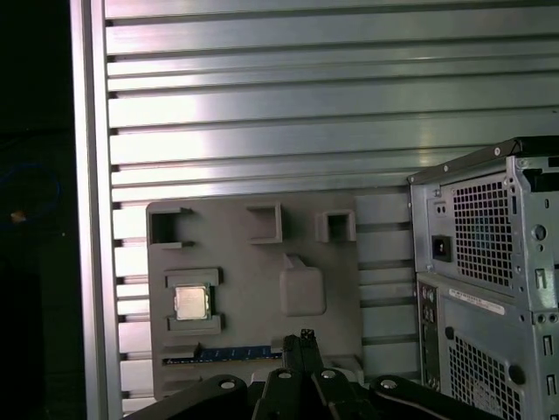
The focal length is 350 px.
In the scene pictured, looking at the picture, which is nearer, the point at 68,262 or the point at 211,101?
the point at 211,101

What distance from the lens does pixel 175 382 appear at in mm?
353

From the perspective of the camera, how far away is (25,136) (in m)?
1.221

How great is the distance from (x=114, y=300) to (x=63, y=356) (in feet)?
3.619

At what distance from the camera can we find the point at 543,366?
0.644 ft

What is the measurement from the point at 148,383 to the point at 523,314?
13.68 inches

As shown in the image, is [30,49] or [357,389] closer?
[357,389]

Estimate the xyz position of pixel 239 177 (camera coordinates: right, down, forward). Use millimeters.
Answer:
(-43, -40, 372)

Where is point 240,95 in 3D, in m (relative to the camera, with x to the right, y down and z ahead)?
(-0.043, -0.129, 0.375)

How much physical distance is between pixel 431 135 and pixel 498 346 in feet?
0.751

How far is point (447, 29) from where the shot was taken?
1.243 feet

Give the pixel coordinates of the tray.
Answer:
(253,272)

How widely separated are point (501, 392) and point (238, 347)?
0.231 meters

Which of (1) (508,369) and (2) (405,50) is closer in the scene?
(1) (508,369)

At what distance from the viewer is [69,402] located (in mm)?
1206

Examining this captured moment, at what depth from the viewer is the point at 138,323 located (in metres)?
0.366

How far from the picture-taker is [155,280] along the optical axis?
14.20 inches

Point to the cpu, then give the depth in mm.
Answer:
(191, 301), 347 mm

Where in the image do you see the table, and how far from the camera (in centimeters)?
(307,130), 37.4 centimeters

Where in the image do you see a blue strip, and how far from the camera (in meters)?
(231, 353), 0.347 meters

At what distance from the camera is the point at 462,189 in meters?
0.294

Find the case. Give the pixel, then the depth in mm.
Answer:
(490, 262), 261 mm
